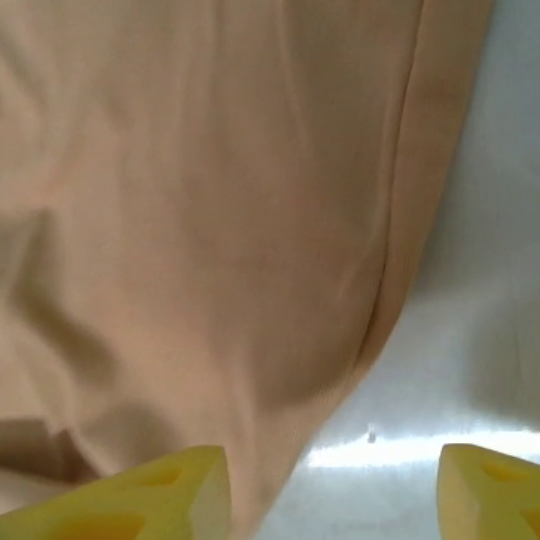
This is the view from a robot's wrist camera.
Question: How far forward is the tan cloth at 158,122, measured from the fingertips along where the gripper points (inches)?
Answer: 1.6 in.

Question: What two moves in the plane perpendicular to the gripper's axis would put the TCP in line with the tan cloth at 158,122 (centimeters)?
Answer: 3.2 cm left, 4.6 cm up.

